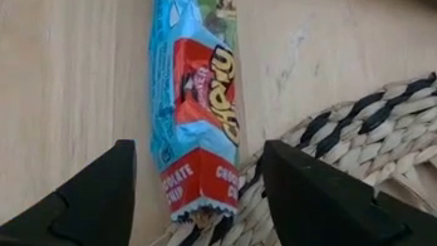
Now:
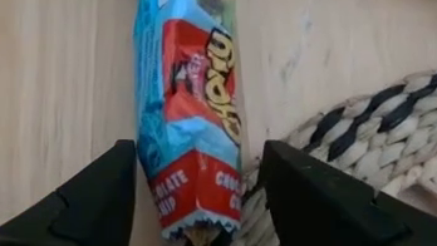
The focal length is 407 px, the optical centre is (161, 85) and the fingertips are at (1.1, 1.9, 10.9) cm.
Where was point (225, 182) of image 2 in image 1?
[224, 175]
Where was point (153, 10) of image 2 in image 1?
[166, 29]
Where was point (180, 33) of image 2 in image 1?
[188, 50]
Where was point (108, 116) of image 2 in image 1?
[126, 117]
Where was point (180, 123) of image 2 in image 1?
[187, 126]
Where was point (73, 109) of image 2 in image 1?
[96, 111]
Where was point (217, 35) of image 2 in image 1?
[220, 51]
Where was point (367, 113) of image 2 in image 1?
[350, 117]
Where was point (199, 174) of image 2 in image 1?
[202, 167]
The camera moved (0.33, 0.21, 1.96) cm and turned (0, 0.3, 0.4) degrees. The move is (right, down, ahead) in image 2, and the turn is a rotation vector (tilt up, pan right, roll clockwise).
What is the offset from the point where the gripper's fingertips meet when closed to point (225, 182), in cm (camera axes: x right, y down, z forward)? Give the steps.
Match in image 1: (224, 175)
Lens distortion: small
Corrected for the turn = (224, 175) rotated by (0, -0.3, -0.4) degrees = (222, 174)
Disparity in y = 174 − 182 = -8 px, too small to triangulate
Estimated depth ≈ 9.7 cm
Right of the camera = (x − centre x) × depth / focal length = (225 − 161) × 9.7 / 407 = 1.5 cm
Down from the camera = (y − centre y) × depth / focal length = (182 − 85) × 9.7 / 407 = 2.3 cm
From the fingertips = (right, down, depth) − fingertips = (1.5, 2.3, 9.7) − (1.1, 1.9, 10.9) = (0.4, 0.4, -1.2) cm
Would the fingertips close on that exact spot? yes
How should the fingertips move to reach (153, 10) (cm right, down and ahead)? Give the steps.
Match in image 1: (166, 29)
Lens distortion: small
Corrected for the turn = (166, 29) rotated by (0, -0.3, -0.4) degrees = (163, 29)
Disparity in y = 29 − 10 = 19 px
Pixels from centre = 29 − 85 = -56 px
Depth = (focal length × move down − pixels from centre × move ahead) / disparity = (407 × 0.21 − (-56) × 1.96) / 19 = (85.47 − (-109.76)) / 19 = 195.23 / 19 = 10.3 cm
Right of the camera = (x − centre x) × depth / focal length = (153 − 161) × 10.3 / 407 = -0.2 cm
Down from the camera = (y − centre y) × depth / focal length = (10 − 85) × 10.3 / 407 = -1.9 cm
From the fingertips = (right, down, depth) − fingertips = (-0.2, -1.9, 10.3) − (1.1, 1.9, 10.9) = (-1.3, -3.8, -0.6) cm
Would the fingertips close on that exact spot? no
